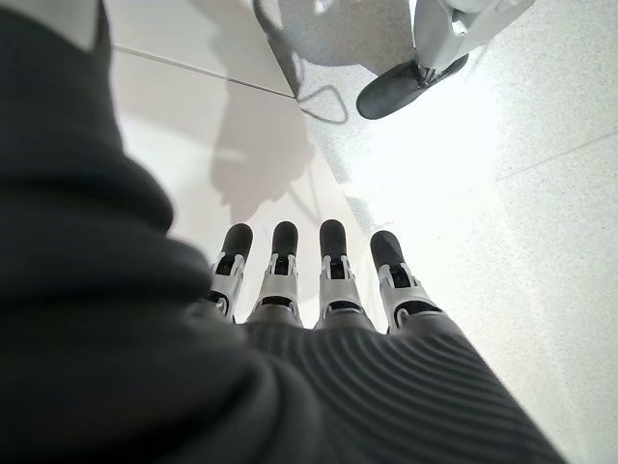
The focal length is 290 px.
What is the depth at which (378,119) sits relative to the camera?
19.35 inches

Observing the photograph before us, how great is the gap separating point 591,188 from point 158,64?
2.041 feet

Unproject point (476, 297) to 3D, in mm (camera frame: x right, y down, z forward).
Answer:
(358, 115, 541)

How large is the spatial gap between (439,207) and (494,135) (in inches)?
5.31

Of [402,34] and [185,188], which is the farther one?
[402,34]

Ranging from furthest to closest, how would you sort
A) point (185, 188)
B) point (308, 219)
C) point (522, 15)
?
point (522, 15)
point (308, 219)
point (185, 188)

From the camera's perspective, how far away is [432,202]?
510mm

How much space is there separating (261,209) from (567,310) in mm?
621

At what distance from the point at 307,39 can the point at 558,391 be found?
31.97 inches

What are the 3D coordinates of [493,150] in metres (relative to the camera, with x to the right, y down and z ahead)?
(0.336, -0.138, 0.464)

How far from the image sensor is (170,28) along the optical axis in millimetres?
190

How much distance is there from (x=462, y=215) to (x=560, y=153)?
16.2 centimetres

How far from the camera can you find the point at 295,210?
10.71 inches

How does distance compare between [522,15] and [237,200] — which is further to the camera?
[522,15]

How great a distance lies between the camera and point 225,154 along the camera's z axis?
0.195 meters

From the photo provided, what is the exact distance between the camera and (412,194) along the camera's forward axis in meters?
0.514

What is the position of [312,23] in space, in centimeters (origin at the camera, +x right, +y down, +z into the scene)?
(4.4, -34.5, 46.8)

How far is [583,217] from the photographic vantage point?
18.15 inches

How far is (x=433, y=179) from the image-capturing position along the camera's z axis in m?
0.498

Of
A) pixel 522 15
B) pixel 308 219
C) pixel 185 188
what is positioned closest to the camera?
pixel 185 188

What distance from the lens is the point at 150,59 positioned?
0.159 meters

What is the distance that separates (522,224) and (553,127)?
0.157 meters
